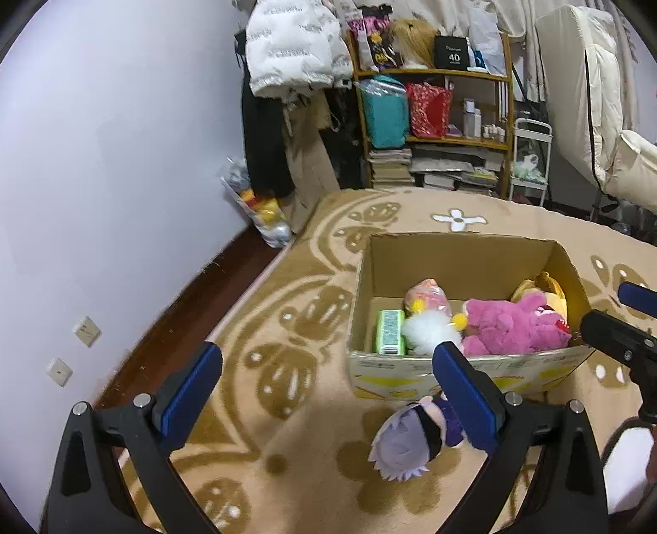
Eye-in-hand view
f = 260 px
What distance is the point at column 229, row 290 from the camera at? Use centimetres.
115.8 centimeters

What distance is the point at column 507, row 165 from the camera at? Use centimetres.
91.0 centimeters

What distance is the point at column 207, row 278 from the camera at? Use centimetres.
112.1 centimeters

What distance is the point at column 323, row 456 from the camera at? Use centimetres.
20.4 centimeters

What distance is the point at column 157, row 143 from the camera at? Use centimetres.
75.7 centimeters

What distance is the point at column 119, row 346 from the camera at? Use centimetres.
72.9 centimeters

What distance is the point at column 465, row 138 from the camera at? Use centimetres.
97.8 centimeters

